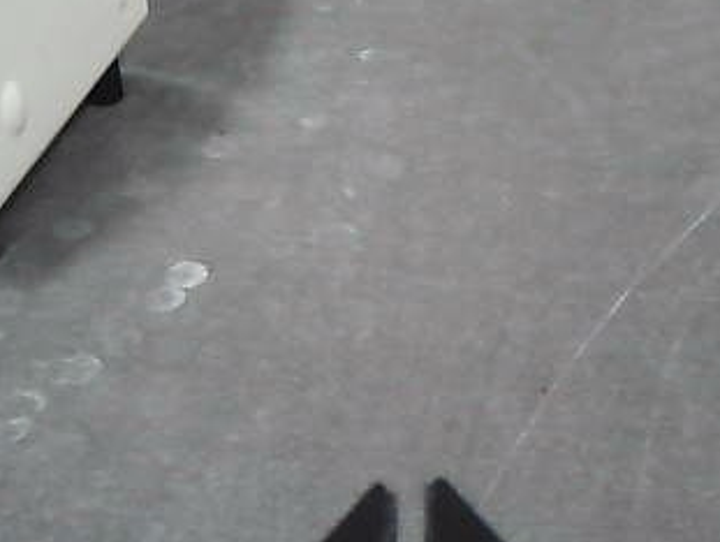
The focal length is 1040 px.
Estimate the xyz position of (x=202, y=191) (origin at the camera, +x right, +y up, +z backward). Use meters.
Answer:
(-0.063, 0.032, -0.421)

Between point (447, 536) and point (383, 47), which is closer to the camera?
point (447, 536)

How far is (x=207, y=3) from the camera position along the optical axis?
0.599 metres

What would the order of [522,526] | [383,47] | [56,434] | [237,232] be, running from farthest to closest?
1. [383,47]
2. [237,232]
3. [56,434]
4. [522,526]

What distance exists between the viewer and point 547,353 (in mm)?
330

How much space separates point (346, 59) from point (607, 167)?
0.532 ft

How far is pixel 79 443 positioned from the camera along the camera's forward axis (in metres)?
0.303

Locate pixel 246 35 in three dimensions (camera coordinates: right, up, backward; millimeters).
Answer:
(-60, 125, -558)

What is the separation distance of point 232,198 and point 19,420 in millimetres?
137

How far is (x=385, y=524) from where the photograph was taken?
4.29 inches

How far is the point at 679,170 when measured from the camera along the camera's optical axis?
42.5cm

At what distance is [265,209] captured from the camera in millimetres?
408

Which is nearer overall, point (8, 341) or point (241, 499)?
point (241, 499)

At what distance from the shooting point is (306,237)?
1.282 feet

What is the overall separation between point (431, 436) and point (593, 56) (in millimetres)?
290

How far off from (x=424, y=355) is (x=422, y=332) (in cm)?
1.2

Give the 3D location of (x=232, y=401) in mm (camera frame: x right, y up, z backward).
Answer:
(-38, -39, -316)

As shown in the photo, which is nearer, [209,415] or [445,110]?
[209,415]

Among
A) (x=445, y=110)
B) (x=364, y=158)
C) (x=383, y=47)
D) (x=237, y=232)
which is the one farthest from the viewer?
(x=383, y=47)

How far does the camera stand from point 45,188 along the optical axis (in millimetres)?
425

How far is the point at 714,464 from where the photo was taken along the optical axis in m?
0.287

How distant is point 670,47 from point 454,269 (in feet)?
0.766

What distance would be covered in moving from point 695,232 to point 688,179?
4.2 centimetres
